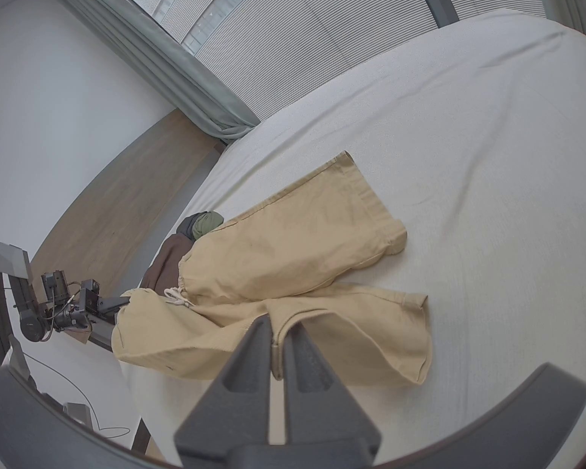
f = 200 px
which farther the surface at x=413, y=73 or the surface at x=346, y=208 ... surface at x=413, y=73
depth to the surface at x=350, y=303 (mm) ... 201
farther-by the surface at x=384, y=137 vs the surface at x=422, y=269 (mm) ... 142
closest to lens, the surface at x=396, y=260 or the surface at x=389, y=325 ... surface at x=389, y=325
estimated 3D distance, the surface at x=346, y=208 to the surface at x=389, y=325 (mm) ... 167
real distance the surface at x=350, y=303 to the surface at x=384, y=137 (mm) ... 296
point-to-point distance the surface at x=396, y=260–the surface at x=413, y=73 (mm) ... 541
